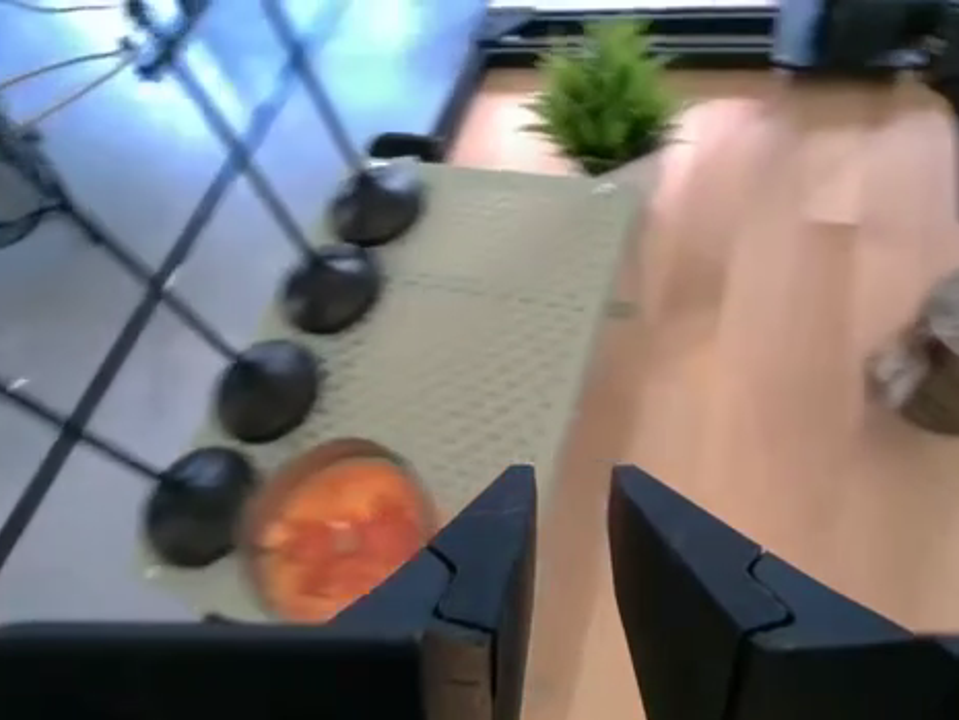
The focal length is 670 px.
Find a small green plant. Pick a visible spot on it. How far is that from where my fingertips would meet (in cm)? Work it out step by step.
Where the fingertips would meet: at (569, 495), depth: about 11.0 cm
Small green plant: at (605, 104), depth: about 49.0 cm
Ahead = object depth - fingertip depth = 49.0 - 11.0 = 38.0 cm
Right of the fingertips: about 6.2 cm
Down from the fingertips: about -22.1 cm
Total distance = sqrt(ahead^2 + right^2 + down^2) = sqrt(38.0^2 + 6.2^2 + (-22.1)^2) = 44.4 cm
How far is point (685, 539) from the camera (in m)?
0.077
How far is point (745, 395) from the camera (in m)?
0.488
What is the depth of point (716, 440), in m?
0.475
